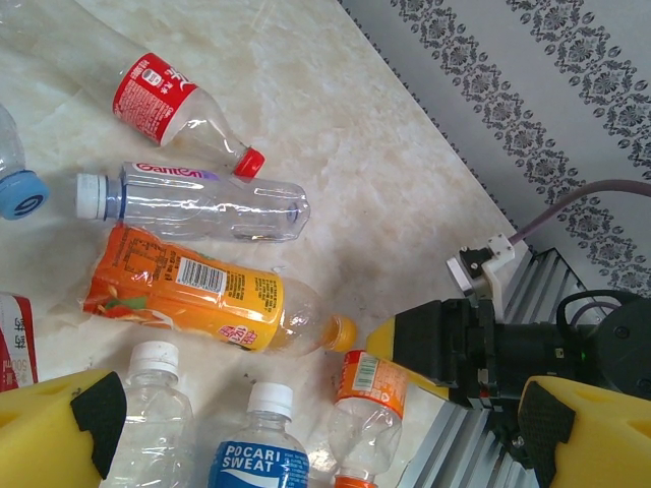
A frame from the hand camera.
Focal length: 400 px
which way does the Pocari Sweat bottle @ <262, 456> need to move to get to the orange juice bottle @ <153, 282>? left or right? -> left
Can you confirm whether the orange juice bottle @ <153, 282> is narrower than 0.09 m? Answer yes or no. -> yes
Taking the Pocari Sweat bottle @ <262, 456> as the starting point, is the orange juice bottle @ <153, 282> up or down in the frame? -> up
